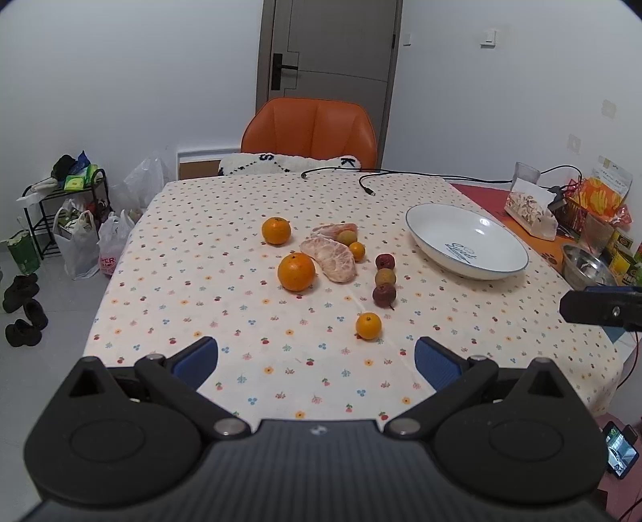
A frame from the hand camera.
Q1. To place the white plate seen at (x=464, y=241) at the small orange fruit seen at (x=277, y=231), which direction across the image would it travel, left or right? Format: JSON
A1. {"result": "left"}

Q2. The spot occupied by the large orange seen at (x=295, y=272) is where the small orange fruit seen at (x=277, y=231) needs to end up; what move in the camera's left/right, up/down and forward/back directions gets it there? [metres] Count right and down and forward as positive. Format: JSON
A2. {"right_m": 0.030, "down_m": 0.054, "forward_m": -0.077}

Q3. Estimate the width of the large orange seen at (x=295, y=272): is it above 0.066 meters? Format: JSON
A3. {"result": false}

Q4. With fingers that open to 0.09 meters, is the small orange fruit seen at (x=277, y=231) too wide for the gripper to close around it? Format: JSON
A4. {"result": false}

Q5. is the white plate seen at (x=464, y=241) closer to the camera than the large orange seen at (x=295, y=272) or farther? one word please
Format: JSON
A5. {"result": "farther"}

